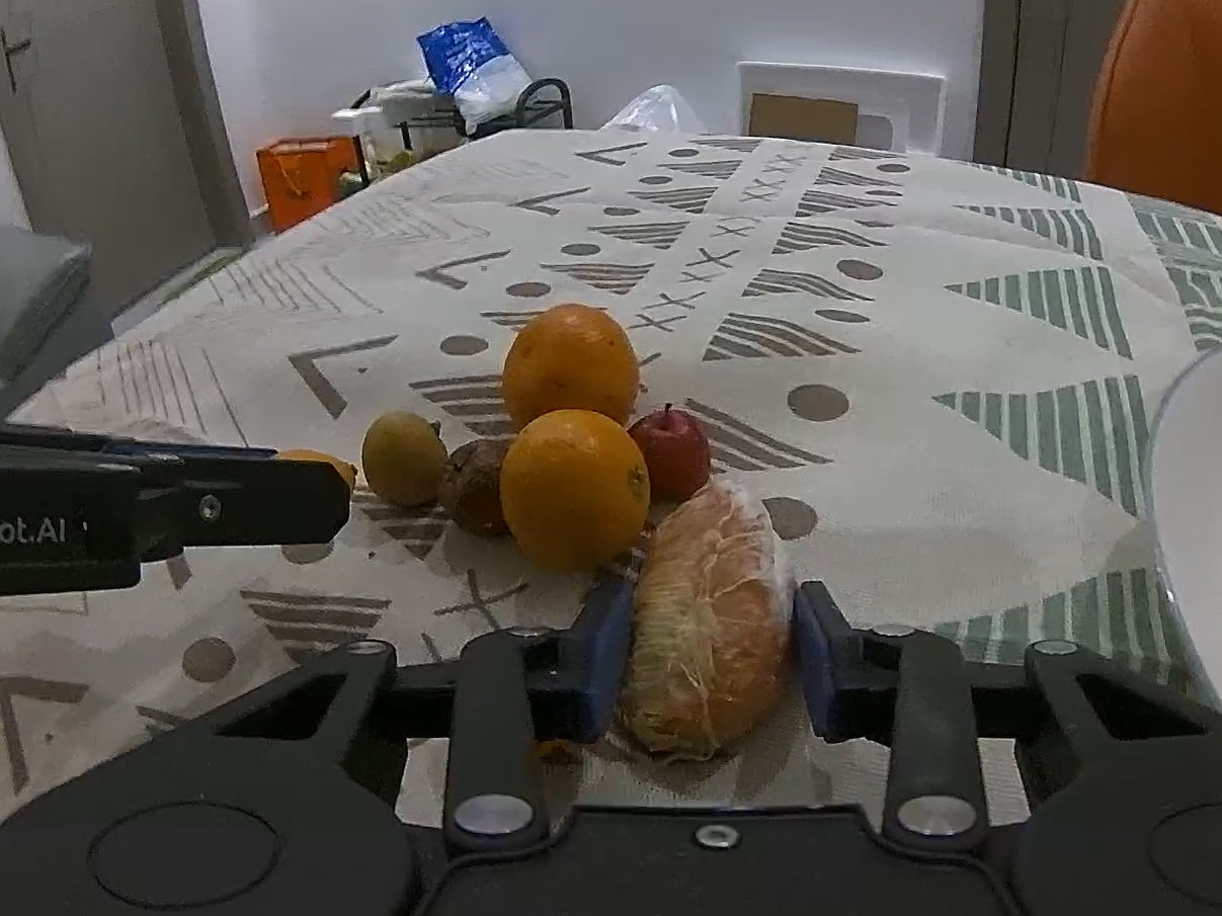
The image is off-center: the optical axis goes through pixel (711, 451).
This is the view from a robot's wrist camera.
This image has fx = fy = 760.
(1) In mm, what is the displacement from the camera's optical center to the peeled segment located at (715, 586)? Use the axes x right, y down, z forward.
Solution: [0, 32, 139]
